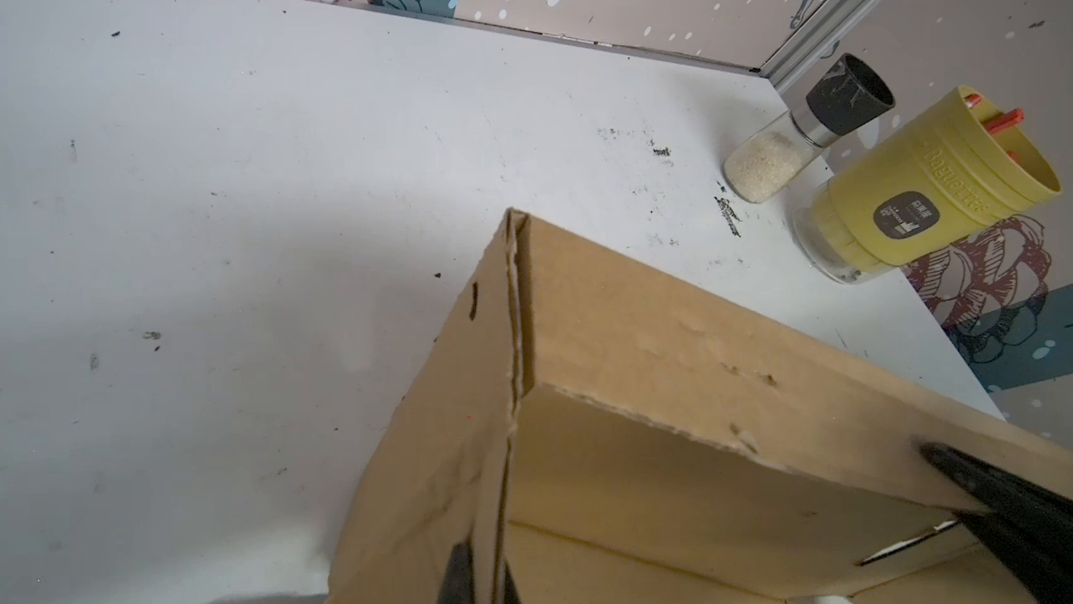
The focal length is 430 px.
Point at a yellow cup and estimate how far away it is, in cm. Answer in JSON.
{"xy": [936, 184], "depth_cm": 37.3}
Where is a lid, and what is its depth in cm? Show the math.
Pixel: (851, 96)
Opposite edges: (825, 126), (875, 72)
Span in pixels = √((875 - 825)² + (126 - 72)²) = 74 px
True span ≈ 6.6 cm
Depth = focal length · true span / span in pixels = 430 · 6.6 / 74 = 38.4 cm
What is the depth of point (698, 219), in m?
0.42
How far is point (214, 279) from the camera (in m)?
0.23
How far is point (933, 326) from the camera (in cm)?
51.5
